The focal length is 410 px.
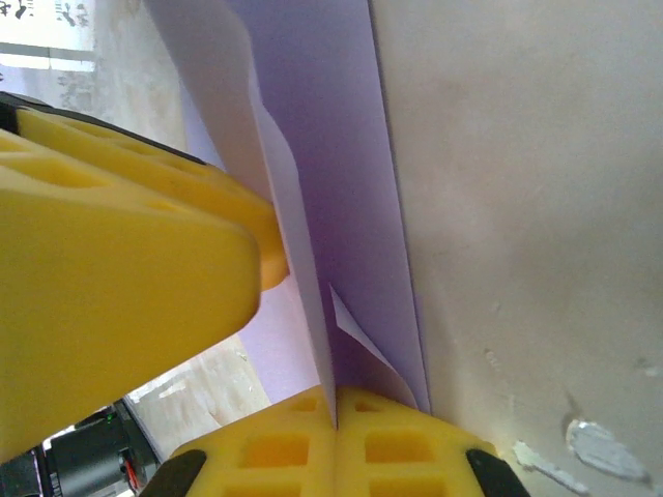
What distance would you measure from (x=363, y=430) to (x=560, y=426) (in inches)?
1.21

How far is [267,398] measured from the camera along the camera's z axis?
0.136m

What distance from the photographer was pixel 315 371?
106 mm

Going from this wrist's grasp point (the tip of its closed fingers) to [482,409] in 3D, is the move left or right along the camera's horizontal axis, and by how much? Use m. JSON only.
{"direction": "right", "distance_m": 0.025}

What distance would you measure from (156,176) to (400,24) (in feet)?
0.177

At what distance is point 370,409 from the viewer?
0.079 m

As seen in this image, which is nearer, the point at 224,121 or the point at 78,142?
the point at 78,142

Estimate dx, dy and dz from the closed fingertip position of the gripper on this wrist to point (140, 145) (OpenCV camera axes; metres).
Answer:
(-0.046, -0.061, 0.003)

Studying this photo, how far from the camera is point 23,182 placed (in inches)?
1.82

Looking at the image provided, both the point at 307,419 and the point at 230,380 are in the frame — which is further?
the point at 230,380

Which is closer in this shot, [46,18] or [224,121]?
[224,121]

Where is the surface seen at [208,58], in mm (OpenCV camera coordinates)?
(-38, -60, 124)

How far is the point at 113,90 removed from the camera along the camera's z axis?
0.750 ft

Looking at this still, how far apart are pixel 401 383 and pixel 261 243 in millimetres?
40

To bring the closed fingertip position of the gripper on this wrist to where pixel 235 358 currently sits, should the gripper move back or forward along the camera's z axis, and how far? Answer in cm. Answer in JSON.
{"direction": "forward", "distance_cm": 6.0}

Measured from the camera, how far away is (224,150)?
12.7cm

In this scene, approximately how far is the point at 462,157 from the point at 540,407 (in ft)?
0.129

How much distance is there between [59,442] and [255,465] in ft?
1.357

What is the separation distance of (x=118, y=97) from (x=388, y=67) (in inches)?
8.02

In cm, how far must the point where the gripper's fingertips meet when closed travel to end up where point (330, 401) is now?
1.9

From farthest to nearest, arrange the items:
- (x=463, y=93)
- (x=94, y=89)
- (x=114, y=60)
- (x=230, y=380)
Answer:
1. (x=94, y=89)
2. (x=114, y=60)
3. (x=230, y=380)
4. (x=463, y=93)

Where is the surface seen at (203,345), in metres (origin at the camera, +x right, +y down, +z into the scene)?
(-0.019, 0.014, 0.061)

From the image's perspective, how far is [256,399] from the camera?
5.71 inches

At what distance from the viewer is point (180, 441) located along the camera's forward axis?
0.829ft

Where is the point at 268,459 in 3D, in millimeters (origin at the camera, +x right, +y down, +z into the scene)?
(-11, 36, 70)

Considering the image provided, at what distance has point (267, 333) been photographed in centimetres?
12.5

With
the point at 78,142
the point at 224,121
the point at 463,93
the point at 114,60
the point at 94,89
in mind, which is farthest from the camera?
the point at 94,89
